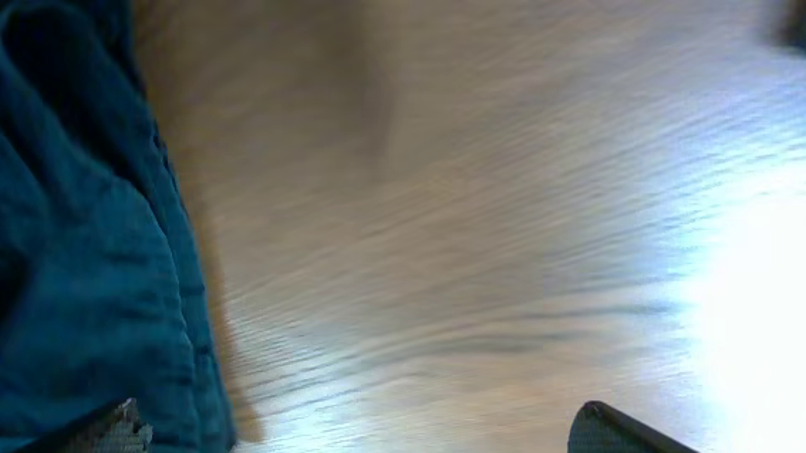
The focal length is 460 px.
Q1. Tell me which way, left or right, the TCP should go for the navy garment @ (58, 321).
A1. Left.

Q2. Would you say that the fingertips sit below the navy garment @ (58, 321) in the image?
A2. Yes.

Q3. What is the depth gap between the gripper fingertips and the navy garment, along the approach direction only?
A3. Approximately 13.8 centimetres.

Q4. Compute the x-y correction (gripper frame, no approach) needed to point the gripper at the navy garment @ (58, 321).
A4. Left: 16.3 centimetres, down: 6.6 centimetres.

